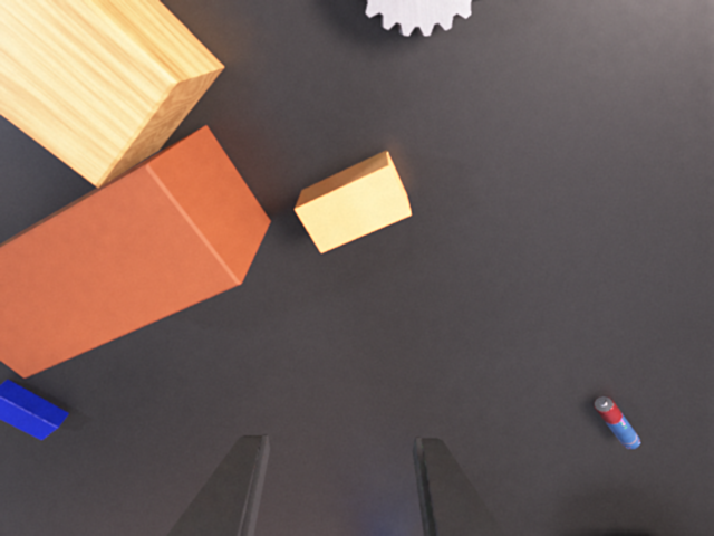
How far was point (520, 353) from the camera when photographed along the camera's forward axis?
0.216m

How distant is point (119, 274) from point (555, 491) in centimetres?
31.7

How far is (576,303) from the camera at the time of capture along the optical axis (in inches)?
7.77

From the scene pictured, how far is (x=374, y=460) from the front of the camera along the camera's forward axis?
0.889 ft

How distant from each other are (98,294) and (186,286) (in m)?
0.032

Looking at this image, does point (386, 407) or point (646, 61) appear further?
point (386, 407)

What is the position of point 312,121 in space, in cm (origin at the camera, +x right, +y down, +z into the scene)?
(-1.7, -5.7, 15.3)

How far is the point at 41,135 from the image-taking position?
0.375 ft

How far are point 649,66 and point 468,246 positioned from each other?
0.092m

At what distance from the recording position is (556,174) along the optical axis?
0.163m

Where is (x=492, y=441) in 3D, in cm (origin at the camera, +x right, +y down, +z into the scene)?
(8.9, 11.3, 25.8)

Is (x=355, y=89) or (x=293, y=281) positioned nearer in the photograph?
(x=355, y=89)

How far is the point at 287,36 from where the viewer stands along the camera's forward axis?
0.138 m

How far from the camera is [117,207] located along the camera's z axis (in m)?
0.119

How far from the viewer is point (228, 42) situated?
14.0 centimetres

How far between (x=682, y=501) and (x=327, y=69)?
15.00 inches

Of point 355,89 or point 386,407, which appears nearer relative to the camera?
point 355,89
